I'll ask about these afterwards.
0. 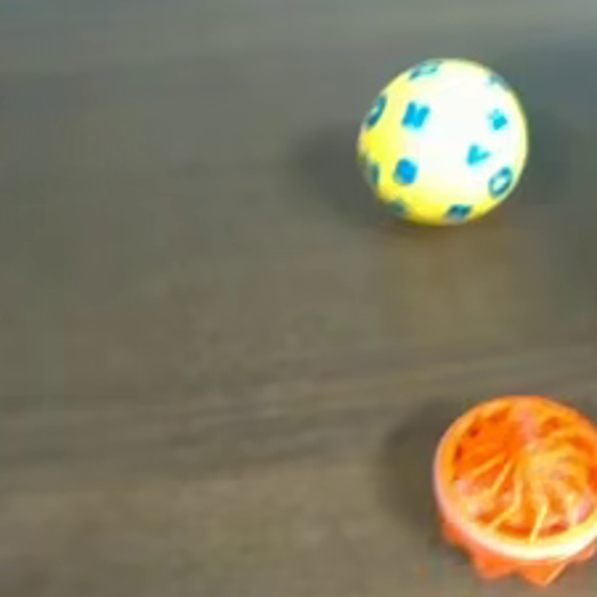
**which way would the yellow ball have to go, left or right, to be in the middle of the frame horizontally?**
Left

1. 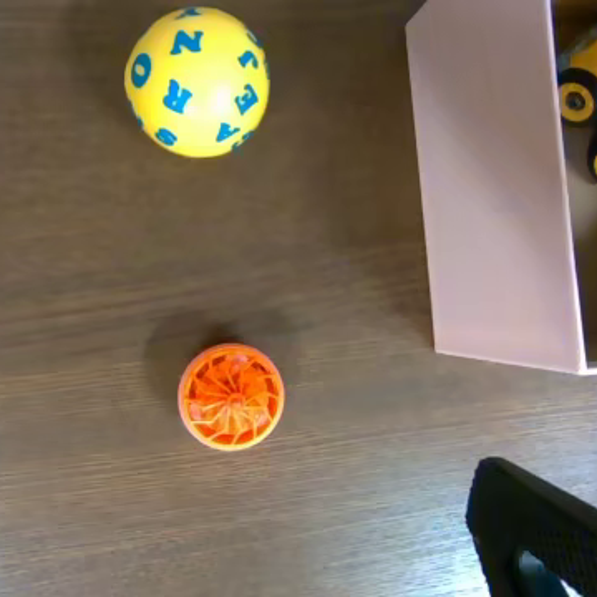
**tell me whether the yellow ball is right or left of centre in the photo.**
Left

